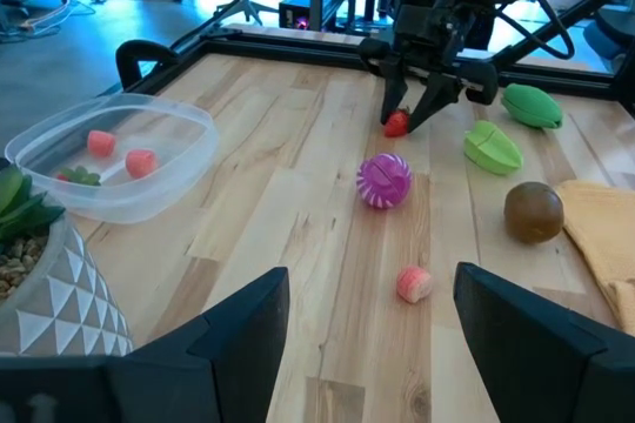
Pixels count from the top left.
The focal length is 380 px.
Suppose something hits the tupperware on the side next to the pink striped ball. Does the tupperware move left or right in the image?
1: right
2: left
2
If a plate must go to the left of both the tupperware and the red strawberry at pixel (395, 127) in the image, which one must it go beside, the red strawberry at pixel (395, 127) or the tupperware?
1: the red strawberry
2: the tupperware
2
